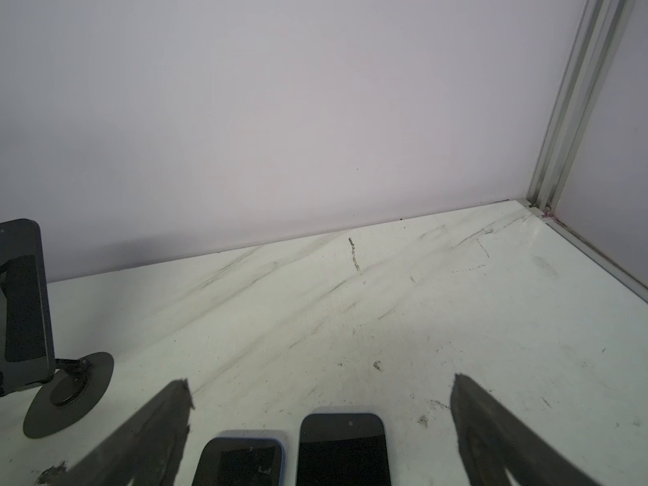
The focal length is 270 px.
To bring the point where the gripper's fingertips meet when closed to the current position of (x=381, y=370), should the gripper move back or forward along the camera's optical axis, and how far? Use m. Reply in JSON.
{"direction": "forward", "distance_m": 0.177}

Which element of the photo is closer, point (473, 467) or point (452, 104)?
point (473, 467)

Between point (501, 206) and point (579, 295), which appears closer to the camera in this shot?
point (579, 295)

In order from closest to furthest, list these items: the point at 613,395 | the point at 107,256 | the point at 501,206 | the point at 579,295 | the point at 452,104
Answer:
1. the point at 613,395
2. the point at 579,295
3. the point at 452,104
4. the point at 501,206
5. the point at 107,256

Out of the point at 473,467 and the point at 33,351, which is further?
the point at 33,351

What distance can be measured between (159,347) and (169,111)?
0.937 ft

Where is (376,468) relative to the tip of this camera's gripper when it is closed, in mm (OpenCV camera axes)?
(43, 108, 112)

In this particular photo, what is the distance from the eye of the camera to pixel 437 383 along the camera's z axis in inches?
10.12

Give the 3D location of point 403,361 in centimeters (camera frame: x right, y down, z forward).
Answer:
(7.9, 10.9, 27.6)

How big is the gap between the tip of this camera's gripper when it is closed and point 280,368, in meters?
0.21

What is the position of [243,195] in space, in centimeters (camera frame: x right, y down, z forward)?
(-13.0, -7.2, 43.6)

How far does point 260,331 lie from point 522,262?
0.33 m

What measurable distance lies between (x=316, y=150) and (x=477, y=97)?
236mm

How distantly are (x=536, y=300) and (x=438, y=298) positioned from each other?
9.9 centimetres

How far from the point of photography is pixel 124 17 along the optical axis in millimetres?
299

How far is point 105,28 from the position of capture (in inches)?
11.92

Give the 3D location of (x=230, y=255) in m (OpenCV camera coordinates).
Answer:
(-0.152, 0.018, 0.440)

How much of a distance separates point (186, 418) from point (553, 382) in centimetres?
29.4

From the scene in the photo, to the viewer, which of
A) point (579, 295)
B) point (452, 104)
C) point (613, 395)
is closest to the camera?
point (613, 395)

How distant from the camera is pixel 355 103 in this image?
0.38 metres

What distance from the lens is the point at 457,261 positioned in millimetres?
365

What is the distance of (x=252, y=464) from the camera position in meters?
0.22

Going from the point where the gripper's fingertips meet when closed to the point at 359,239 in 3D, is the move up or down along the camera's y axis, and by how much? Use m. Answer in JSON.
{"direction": "up", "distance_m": 0.054}

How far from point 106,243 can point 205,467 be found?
0.41m

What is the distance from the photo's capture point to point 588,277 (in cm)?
32.1

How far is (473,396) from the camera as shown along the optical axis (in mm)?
82

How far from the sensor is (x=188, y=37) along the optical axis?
31.6 cm
